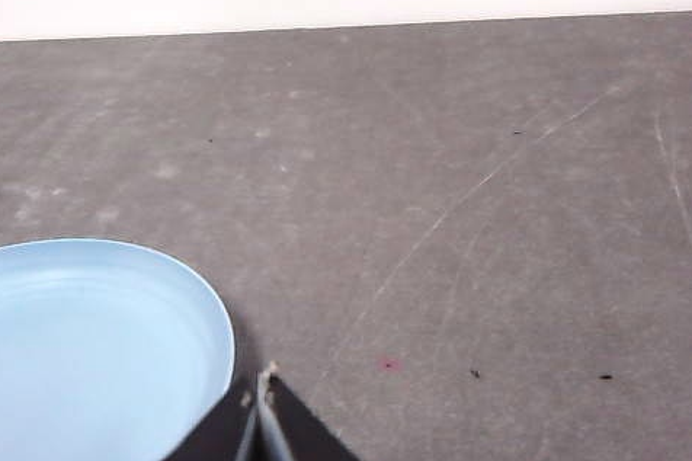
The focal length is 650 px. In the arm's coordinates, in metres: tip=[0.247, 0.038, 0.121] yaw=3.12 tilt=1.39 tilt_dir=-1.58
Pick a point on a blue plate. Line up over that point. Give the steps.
Blue plate: at (16, 381)
Going straight down, the gripper lands: below the image
Offset right in the image ~ -0.117 m
Offset up in the image ~ 0.130 m
Image right, in the arm's axes = (cos(yaw), sin(yaw)) = (cos(3.12), sin(3.12)) = (-1.000, 0.022)
Image up, in the arm's axes = (-sin(yaw), cos(yaw)) = (-0.022, -1.000)
Move = offset right * image right + offset up * image up = -0.117 * (-1.000, 0.022) + 0.130 * (-0.022, -1.000) = (0.114, -0.133) m
New position = tip + move = (0.247, 0.038) + (0.114, -0.133) = (0.361, -0.095) m
Distance to move = sqrt(0.114**2 + (-0.133)**2) = 0.175 m
Already lined up (within 0.02 m)? 0.175 >= 0.02, so no
